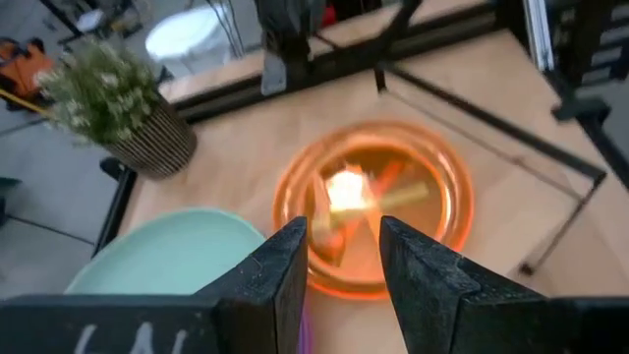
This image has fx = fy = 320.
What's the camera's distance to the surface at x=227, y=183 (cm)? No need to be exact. I'd estimate 53 cm.
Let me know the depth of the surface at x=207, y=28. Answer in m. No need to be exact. Somewhere near 1.41 m.
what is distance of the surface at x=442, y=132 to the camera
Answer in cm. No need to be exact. About 28 cm.
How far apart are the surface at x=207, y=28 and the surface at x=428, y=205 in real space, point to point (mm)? approx 1470 mm
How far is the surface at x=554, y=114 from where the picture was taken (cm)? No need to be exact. Approximately 41 cm.
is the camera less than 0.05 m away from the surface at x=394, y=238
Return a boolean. False
